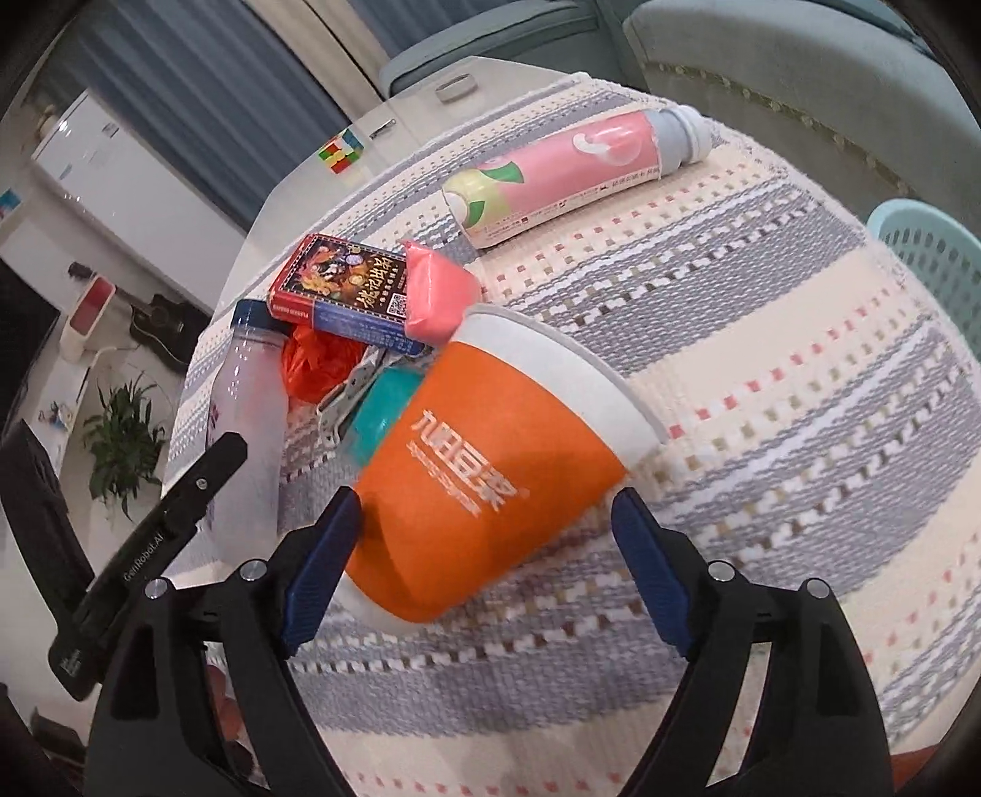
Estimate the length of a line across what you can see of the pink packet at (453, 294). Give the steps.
True span: about 3.8 cm
Edge pixels: (406, 294), (482, 294)
Apparent span = 482 - 406 = 76 px
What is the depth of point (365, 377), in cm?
18.6
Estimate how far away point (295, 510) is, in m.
0.205
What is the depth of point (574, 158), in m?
0.171
